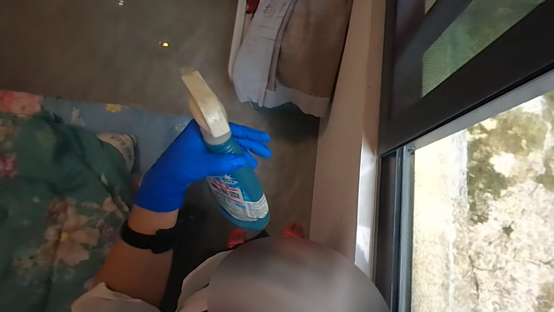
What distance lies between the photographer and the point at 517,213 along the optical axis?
1.097m

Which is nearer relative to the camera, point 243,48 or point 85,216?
point 85,216

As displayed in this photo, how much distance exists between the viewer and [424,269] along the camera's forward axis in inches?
19.27

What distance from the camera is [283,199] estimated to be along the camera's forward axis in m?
1.416

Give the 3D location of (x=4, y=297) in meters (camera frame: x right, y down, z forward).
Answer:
(-0.742, 0.386, 0.693)

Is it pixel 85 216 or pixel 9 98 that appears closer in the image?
pixel 85 216

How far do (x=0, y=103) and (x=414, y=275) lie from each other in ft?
4.437

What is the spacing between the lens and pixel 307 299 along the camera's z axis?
0.473 m

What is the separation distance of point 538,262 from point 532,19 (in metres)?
1.345

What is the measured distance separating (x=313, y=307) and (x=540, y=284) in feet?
3.856

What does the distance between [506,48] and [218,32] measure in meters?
1.680

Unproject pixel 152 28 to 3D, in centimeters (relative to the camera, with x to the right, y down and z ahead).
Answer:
(-76.4, -78.2, 156.1)

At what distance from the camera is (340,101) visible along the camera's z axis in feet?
3.267

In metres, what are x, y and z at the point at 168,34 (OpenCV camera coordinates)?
(-0.679, -0.759, 1.599)

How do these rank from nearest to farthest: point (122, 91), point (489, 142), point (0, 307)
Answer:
point (0, 307), point (489, 142), point (122, 91)

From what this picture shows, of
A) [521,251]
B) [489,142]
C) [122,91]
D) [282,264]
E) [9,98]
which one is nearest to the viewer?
[282,264]

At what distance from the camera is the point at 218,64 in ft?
5.297

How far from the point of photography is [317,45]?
871mm

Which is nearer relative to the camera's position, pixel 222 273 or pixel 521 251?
pixel 222 273

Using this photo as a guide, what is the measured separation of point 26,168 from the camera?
2.368 ft

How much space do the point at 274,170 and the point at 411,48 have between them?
1.076m

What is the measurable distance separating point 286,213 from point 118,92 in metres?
1.150

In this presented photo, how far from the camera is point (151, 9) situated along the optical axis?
155.3 cm
